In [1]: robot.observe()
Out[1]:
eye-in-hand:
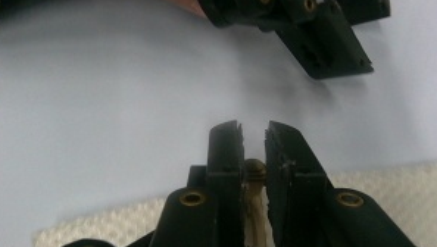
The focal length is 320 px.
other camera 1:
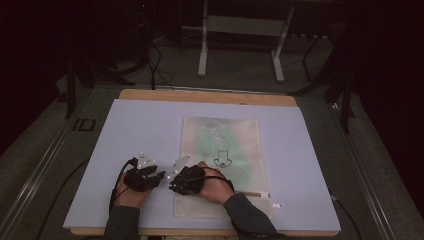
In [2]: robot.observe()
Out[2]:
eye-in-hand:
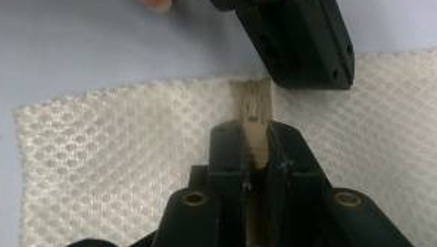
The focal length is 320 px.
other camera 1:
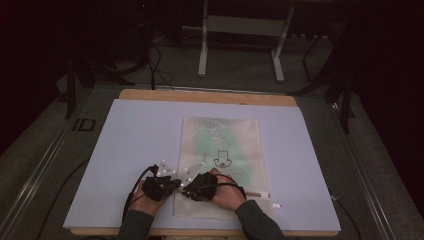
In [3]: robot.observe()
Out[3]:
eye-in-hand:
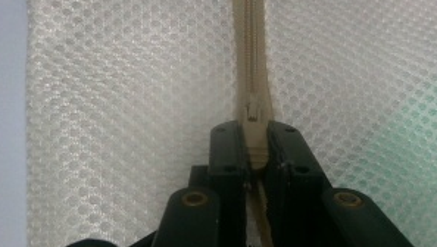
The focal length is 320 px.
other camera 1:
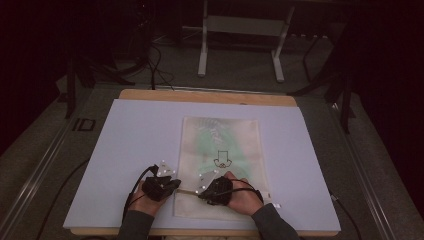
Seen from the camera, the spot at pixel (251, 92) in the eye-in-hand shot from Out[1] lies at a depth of 151 millimeters.
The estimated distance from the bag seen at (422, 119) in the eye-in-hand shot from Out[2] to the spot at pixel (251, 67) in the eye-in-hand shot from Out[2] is 67 millimeters.
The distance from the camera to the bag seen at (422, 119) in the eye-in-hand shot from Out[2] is 118 millimeters.
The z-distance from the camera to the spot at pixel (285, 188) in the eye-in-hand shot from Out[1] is 70 millimeters.
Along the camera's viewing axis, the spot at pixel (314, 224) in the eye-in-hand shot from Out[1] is 70 millimeters out.
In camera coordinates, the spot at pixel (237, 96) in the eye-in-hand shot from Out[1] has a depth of 150 millimeters.
